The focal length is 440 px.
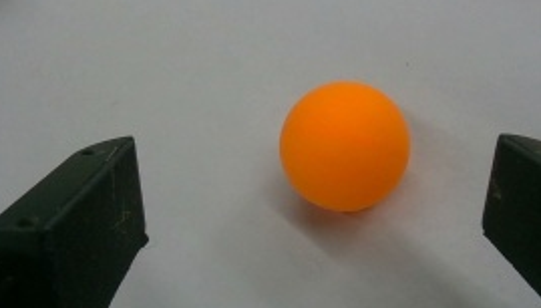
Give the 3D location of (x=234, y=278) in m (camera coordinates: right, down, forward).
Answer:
(-0.012, 0.041, 0.141)

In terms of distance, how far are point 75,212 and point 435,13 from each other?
16.4 centimetres

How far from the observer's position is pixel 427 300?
122 mm

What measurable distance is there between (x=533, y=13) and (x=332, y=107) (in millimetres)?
105

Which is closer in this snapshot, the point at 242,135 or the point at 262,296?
the point at 262,296

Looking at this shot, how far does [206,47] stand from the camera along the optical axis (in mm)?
209

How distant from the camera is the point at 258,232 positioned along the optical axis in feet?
0.486

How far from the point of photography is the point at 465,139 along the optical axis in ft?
0.482

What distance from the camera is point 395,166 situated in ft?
0.407

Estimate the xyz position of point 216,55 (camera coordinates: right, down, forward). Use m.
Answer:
(-0.025, -0.045, 0.204)

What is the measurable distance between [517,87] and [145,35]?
6.80 inches

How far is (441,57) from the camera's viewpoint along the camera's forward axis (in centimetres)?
16.9

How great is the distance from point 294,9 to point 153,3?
0.272 feet

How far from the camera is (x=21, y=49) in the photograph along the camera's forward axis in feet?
0.824

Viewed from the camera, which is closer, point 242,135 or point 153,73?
point 242,135

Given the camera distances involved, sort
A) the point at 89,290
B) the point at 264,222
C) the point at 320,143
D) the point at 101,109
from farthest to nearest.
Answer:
the point at 101,109 > the point at 264,222 > the point at 320,143 > the point at 89,290

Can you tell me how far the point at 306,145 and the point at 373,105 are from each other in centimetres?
2.2

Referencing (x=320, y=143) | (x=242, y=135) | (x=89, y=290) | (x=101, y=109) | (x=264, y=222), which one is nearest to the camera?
(x=89, y=290)

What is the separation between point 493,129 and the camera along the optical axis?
14.6 cm

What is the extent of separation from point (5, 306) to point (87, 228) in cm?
1.7

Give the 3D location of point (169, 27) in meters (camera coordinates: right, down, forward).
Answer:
(-0.051, -0.064, 0.225)

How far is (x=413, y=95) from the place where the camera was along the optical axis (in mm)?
163

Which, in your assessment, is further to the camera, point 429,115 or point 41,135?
point 41,135
